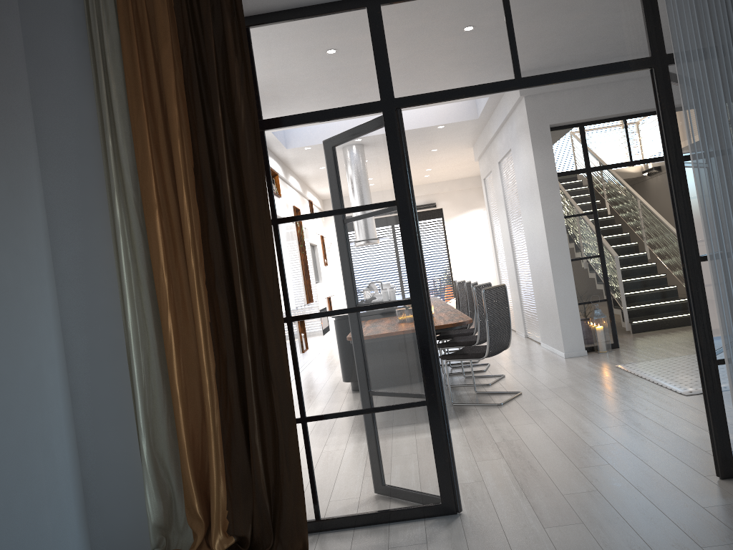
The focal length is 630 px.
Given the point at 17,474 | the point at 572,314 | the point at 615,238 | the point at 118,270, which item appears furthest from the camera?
the point at 615,238

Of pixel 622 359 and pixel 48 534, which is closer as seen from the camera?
pixel 48 534

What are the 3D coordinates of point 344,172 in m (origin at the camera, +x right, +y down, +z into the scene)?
(-0.11, -0.45, 3.30)

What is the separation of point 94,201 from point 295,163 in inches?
40.0

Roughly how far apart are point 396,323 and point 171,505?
1.40 metres

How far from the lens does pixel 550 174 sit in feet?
24.2

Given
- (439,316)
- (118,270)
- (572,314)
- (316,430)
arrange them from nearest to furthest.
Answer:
(118,270) < (316,430) < (439,316) < (572,314)

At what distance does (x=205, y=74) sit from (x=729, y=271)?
2640 mm

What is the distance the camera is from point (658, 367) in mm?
5926

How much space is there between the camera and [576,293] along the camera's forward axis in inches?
296

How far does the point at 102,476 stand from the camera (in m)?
3.10

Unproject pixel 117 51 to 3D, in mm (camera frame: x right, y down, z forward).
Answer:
(-1217, -1013, 3105)

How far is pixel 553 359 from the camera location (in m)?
7.33

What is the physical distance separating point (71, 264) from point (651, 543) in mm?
2916

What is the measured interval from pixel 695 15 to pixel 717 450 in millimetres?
2111

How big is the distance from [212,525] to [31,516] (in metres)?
0.75

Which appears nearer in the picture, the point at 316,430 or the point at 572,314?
the point at 316,430

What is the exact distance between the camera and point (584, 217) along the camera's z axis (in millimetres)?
7533

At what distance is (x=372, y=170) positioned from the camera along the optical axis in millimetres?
3290

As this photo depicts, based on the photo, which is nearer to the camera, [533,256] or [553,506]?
[553,506]

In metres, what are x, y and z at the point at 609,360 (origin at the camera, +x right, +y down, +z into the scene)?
(2.59, 1.09, 6.77)

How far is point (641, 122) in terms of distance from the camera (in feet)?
24.7

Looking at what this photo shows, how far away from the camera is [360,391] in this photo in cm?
327
